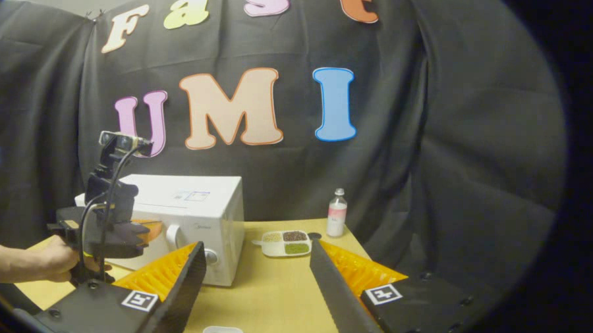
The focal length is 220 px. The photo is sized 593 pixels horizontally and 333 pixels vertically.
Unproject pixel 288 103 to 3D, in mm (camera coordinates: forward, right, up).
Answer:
(714, -23, 251)

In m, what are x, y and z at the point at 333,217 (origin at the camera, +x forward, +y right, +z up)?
(0.673, 0.126, -0.190)

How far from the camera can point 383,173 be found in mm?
822

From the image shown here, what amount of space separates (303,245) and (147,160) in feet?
2.298

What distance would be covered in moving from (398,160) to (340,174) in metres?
0.263

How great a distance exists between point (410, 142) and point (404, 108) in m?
0.155

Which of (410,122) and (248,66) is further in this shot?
(410,122)

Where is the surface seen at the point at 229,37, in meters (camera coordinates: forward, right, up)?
(0.634, -0.230, 0.566)

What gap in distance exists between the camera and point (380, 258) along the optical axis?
906 millimetres

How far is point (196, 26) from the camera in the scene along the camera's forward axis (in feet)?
1.990

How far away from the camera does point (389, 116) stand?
737 mm

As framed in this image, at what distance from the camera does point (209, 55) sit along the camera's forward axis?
2.108ft

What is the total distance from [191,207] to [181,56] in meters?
0.681

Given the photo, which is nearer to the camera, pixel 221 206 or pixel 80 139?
pixel 221 206

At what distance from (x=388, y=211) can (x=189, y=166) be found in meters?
0.876

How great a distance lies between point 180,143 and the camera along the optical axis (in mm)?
707

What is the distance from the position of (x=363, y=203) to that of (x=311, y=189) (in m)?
0.238

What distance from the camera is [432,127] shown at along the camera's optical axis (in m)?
0.707

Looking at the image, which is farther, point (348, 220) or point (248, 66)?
point (348, 220)

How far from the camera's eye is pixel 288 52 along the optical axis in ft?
2.198

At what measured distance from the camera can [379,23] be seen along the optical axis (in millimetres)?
645
